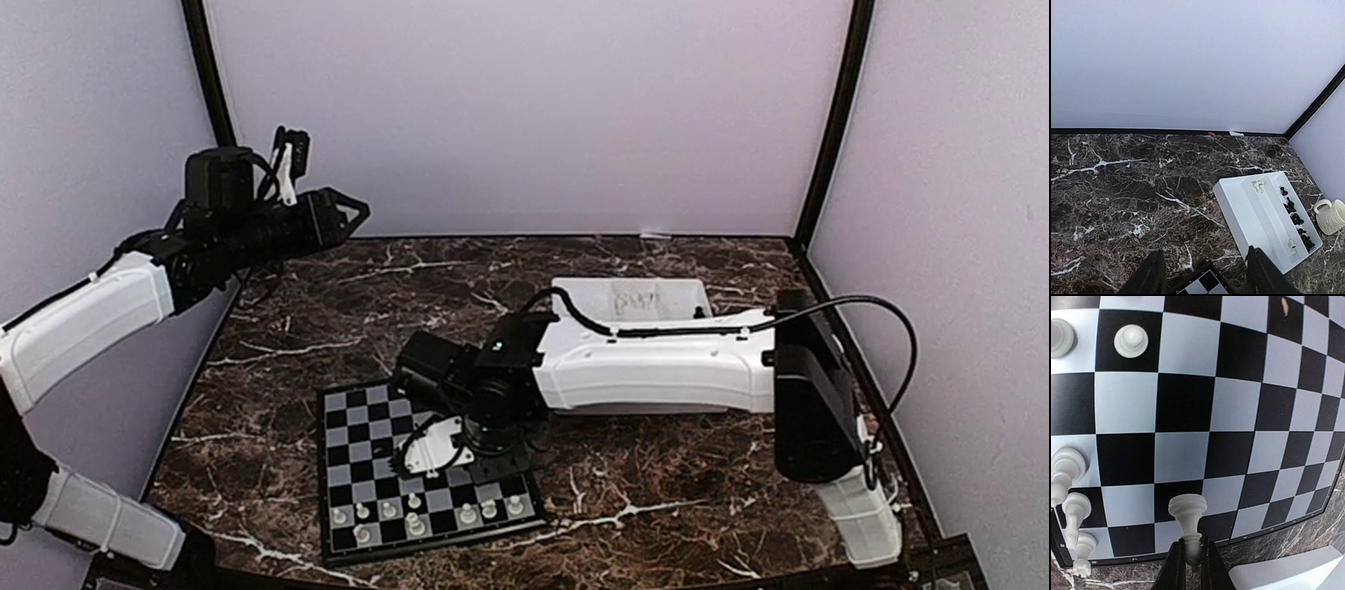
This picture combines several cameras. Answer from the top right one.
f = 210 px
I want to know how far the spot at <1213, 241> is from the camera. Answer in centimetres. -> 41.0 cm
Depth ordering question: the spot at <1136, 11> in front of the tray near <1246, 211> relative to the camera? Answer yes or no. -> Yes
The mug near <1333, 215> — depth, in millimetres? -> 541 mm
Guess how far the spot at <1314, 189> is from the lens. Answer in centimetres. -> 71.2 cm
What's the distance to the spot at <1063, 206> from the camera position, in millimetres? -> 319 mm
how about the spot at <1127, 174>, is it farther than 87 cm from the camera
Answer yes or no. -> No
